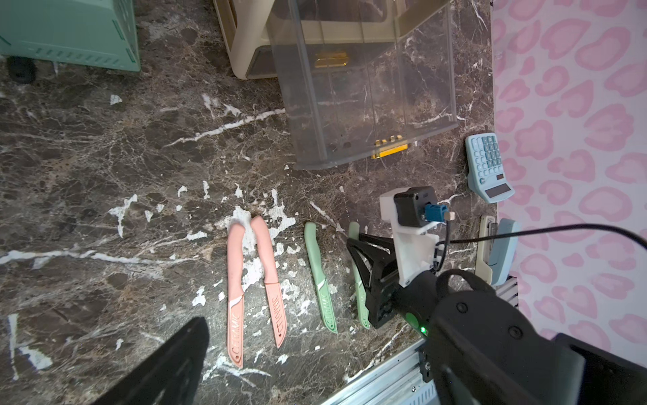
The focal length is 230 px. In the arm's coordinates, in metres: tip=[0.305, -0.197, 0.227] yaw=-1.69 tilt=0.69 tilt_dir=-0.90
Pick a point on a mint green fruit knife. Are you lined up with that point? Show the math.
Mint green fruit knife: pixel (311, 226)
Spot straight below the gripper: (230, 247)
Gap right in the image: about 0.108 m
Gap up in the image: about 0.018 m
Image right, in the arm's axes = (cos(yaw), sin(yaw)) = (cos(-1.69), sin(-1.69)) = (-0.119, -0.993)
Image up, in the arm's axes = (-sin(yaw), cos(yaw)) = (0.993, -0.119)
Move = gap right * image right + gap up * image up = 0.108 * (-0.119, -0.993) + 0.018 * (0.993, -0.119) = (0.005, -0.109) m
Target = tip + move = (0.305, -0.197) + (0.005, -0.109) = (0.310, -0.306) m
Distance to move = sqrt(0.005^2 + (-0.109)^2) = 0.109 m
Lined up (within 0.02 m)? 0.109 >= 0.02, so no
